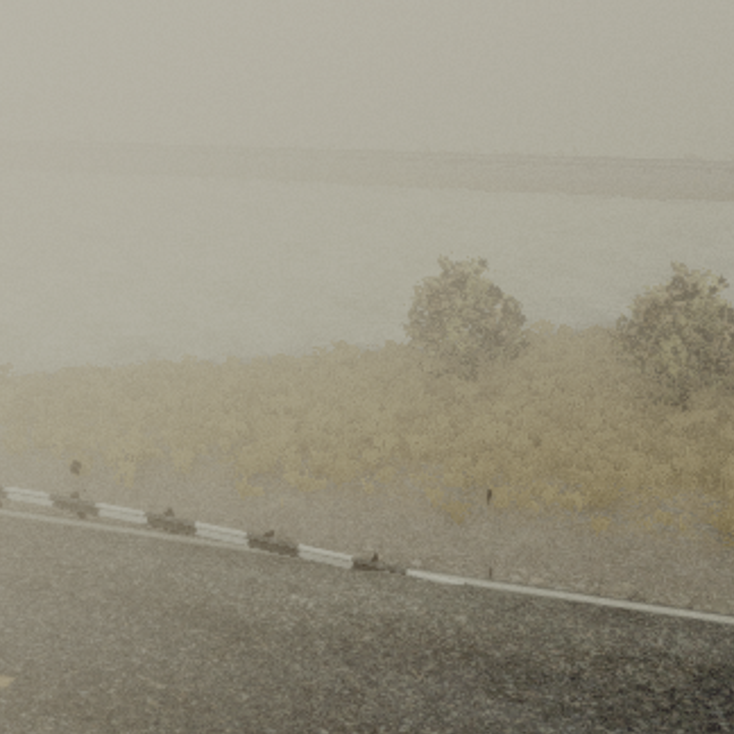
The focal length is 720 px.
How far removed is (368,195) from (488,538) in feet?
96.3

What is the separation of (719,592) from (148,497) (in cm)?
1136

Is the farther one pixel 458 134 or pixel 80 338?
pixel 458 134

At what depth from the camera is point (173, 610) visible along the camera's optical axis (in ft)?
40.0

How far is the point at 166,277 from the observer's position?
30.3 m

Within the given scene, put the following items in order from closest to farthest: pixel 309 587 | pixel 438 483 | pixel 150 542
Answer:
pixel 309 587 < pixel 150 542 < pixel 438 483

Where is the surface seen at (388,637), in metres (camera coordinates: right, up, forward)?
(0.36, -4.23, 10.98)

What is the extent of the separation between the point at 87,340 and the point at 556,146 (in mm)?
34387

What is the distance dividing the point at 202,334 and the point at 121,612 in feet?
43.5

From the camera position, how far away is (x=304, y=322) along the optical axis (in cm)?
2466

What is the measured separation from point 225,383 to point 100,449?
11.9ft

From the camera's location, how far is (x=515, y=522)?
44.3 feet

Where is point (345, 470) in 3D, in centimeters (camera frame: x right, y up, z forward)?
(-38, -220, 1525)

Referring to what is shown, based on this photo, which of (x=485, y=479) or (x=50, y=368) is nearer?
(x=485, y=479)

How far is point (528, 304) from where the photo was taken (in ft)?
79.5

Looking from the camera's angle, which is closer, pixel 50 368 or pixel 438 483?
pixel 438 483

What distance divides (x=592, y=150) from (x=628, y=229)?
17.3 metres

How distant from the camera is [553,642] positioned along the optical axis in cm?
1043

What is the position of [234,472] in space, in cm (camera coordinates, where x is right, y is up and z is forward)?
(-277, -236, 1622)

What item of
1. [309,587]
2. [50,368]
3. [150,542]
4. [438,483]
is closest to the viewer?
[309,587]

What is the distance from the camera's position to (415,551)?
43.0 ft

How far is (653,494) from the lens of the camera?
13.7m
